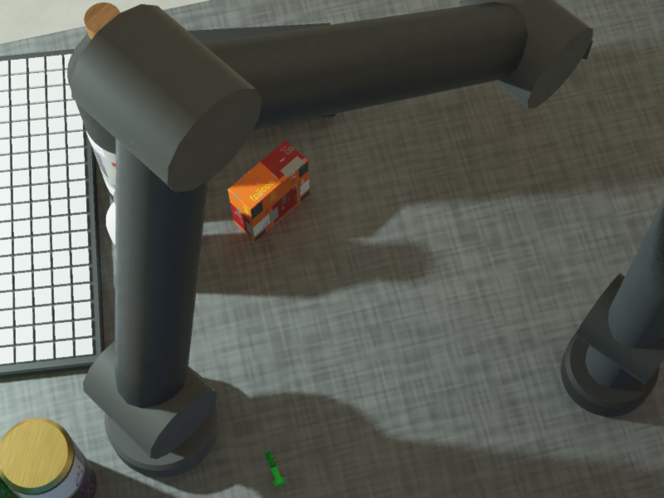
- Could you estimate how far the keyboard at x=46, y=222 is from the camera in feet? A rough figure will do.
- 4 feet
- How much distance separates the camera from the box at x=270, y=190 in feet? A rough figure will do.
- 4 feet
- What is the distance between the camera and the spot at pixel x=388, y=7 in feet? A rough figure will do.
- 5 feet
- I'd like the distance from the camera to the spot at pixel x=563, y=341. Answer in feet. A rough figure will do.
- 4 feet
- What's the range from the camera to the bolt at x=275, y=470 in feet? A rough figure will do.
- 4 feet
